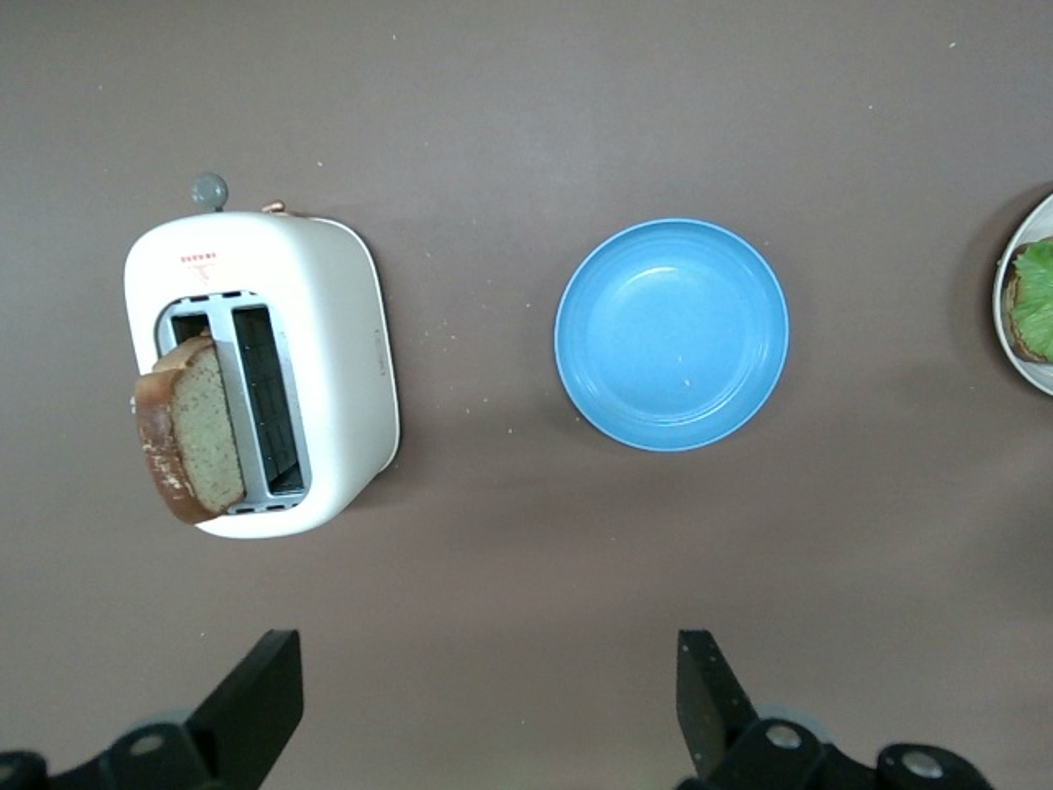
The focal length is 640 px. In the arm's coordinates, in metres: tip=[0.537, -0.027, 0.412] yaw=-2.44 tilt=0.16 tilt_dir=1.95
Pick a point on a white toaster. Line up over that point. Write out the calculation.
White toaster: pixel (283, 288)
Where the gripper would land: (543, 360)
Gap right in the picture ≈ -0.161 m
Gap up in the picture ≈ 0.077 m
Picture right, in the arm's axes = (cos(yaw), sin(yaw)) = (cos(-2.44), sin(-2.44)) = (-0.764, -0.645)
Picture up, in the arm's axes = (-sin(yaw), cos(yaw)) = (0.645, -0.764)
Move = gap right × picture right + gap up × picture up = -0.161 × (-0.764, -0.645) + 0.077 × (0.645, -0.764) = (0.173, 0.045) m
New position = tip + move = (0.537, -0.027) + (0.173, 0.045) = (0.710, 0.018) m
Distance to move = √(0.173² + 0.045²) = 0.179 m
Lined up to begin with (within 0.02 m)? 0.179 ≥ 0.02, so no
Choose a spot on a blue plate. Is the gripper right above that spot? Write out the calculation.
Blue plate: pixel (670, 320)
Where the gripper would land: (543, 360)
Gap right in the picture ≈ 0.111 m
Gap up in the picture ≈ 0.036 m
Picture right, in the arm's axes = (cos(yaw), sin(yaw)) = (cos(-2.44), sin(-2.44)) = (-0.764, -0.645)
Picture up, in the arm's axes = (-sin(yaw), cos(yaw)) = (0.645, -0.764)
Move = gap right × picture right + gap up × picture up = 0.111 × (-0.764, -0.645) + 0.036 × (0.645, -0.764) = (-0.062, -0.099) m
New position = tip + move = (0.537, -0.027) + (-0.062, -0.099) = (0.475, -0.126) m
Distance to move = √((-0.062)² + (-0.099)²) = 0.117 m
Lined up (within 0.02 m)? 0.117 ≥ 0.02, so no
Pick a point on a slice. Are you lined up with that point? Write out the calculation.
Slice: pixel (181, 399)
Where the gripper would land: (543, 360)
Gap right in the picture ≈ -0.207 m
Gap up in the picture ≈ 0.017 m (measured in the arm's xy plane; from this camera angle, the point appears below the landing spot)
Picture right, in the arm's axes = (cos(yaw), sin(yaw)) = (cos(-2.44), sin(-2.44)) = (-0.764, -0.645)
Picture up, in the arm's axes = (-sin(yaw), cos(yaw)) = (0.645, -0.764)
Move = gap right × picture right + gap up × picture up = -0.207 × (-0.764, -0.645) + 0.017 × (0.645, -0.764) = (0.169, 0.121) m
New position = tip + move = (0.537, -0.027) + (0.169, 0.121) = (0.706, 0.094) m
Distance to move = √(0.169² + 0.121²) = 0.208 m
Lined up (within 0.02 m)? 0.208 ≥ 0.02, so no
